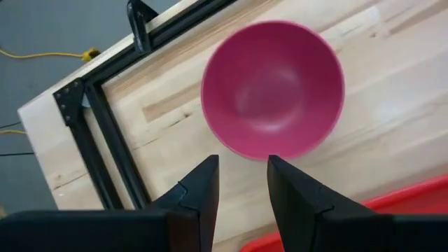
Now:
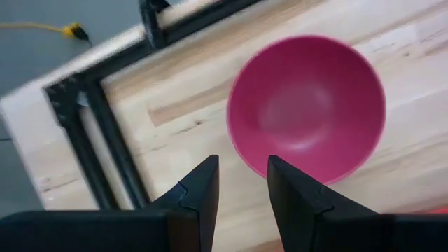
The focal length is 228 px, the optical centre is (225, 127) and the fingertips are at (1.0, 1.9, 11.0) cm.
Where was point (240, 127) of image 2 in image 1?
[217, 115]
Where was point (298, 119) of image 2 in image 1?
[272, 102]
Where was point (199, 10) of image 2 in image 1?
[180, 14]
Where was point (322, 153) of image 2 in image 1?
[294, 130]
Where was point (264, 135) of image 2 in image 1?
[242, 119]
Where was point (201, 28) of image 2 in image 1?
[185, 29]
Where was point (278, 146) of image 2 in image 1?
[255, 128]
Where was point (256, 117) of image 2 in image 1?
[232, 104]
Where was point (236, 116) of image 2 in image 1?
[210, 105]
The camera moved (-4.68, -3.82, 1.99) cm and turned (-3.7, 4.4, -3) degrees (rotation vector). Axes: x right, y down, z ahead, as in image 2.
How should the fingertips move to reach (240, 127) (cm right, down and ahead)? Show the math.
Same point in image 1: (217, 115)
Lens distortion: small
Without the rotation = (217, 115) rotated by (3.7, -4.4, 3) degrees = (200, 99)
Shift in x = 200 - 240 = -40 px
Pixels from centre = 200 - 225 = -25 px
Depth = (focal length * move right - pixels from centre * move ahead) / shift = (228 * (-4.68) - (-25) * 1.99) / (-40) = (-1067.04 - (-49.75)) / (-40) = -1017.29 / (-40) = 25.4 cm
Right of the camera = (x - centre x) * depth / focal length = (240 - 225) * 25.4 / 228 = 1.7 cm
Down from the camera = (y - centre y) * depth / focal length = (127 - 127) * 25.4 / 228 = 0.0 cm
Offset = (right, down, depth) - fingertips = (1.7, 0.0, 25.4) - (1.0, 1.9, 11.0) = (0.7, -1.9, 14.4) cm
Would closing now pinch that exact spot? no
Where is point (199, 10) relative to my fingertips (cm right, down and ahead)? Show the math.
Same point in image 1: (180, 14)
Lens distortion: small
Without the rotation = (180, 14) rotated by (3.7, -4.4, 3) degrees = (166, -10)
Shift in x = 166 - 199 = -33 px
Pixels from centre = 166 - 225 = -59 px
Depth = (focal length * move right - pixels from centre * move ahead) / shift = (228 * (-4.68) - (-59) * 1.99) / (-33) = (-1067.04 - (-117.41)) / (-33) = -949.63 / (-33) = 28.8 cm
Right of the camera ~ -3.4 cm
Down from the camera ~ -14.9 cm
Offset = (right, down, depth) - fingertips = (-3.4, -14.9, 28.8) - (1.0, 1.9, 11.0) = (-4.4, -16.8, 17.8) cm
Would closing now pinch that exact spot? no
